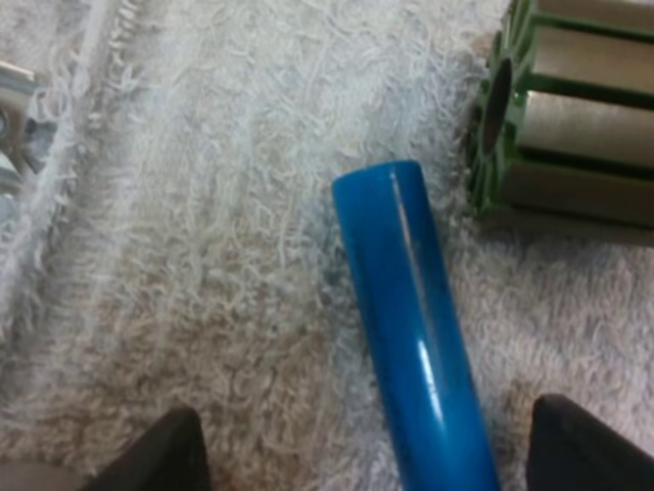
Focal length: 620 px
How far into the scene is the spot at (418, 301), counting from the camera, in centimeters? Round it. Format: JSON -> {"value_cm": 11}
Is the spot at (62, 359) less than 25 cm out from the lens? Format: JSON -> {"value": true}
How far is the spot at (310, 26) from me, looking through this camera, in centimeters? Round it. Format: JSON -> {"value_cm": 13}
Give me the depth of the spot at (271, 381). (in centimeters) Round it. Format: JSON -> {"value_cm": 13}
